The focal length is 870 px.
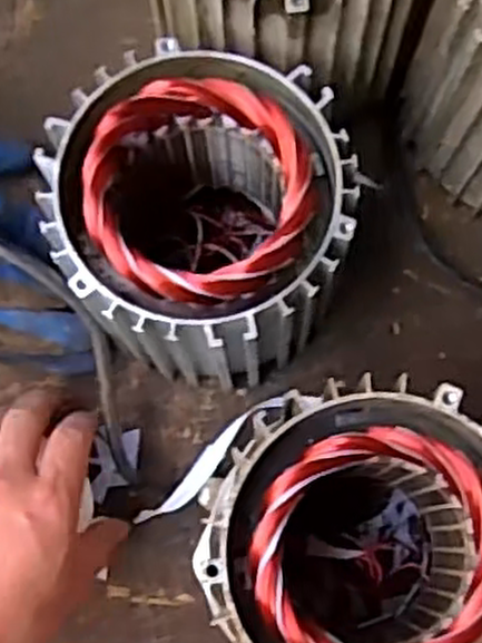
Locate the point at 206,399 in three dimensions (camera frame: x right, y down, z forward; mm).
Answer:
(-20, 46, 514)

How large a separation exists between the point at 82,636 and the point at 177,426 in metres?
0.13

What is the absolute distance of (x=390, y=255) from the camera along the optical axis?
53.0cm

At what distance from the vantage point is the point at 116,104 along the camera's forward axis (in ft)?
1.34

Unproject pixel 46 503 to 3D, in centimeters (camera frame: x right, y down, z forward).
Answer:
(-9.1, 8.5, 40.7)

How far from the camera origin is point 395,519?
0.49 metres

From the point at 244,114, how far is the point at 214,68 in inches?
1.14

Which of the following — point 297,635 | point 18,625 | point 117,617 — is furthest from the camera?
point 117,617

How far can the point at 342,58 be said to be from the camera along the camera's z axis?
44.1cm

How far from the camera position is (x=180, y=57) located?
1.368ft

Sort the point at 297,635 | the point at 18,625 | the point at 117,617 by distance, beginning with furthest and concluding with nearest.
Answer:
the point at 117,617, the point at 18,625, the point at 297,635

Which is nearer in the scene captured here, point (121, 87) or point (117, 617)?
point (121, 87)

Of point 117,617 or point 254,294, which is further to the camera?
point 117,617

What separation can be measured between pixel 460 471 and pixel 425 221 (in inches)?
8.54

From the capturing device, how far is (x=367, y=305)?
527 mm

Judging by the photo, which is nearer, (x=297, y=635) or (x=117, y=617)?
(x=297, y=635)

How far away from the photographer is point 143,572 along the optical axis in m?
0.48

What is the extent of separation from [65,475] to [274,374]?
14.5 centimetres

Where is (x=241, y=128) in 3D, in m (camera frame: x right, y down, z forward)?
(0.000, -0.092, 0.430)

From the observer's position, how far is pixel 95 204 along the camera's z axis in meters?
0.40

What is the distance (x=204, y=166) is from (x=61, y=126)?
9.1 centimetres

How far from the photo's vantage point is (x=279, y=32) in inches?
16.52

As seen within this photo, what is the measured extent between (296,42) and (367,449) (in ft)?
0.64
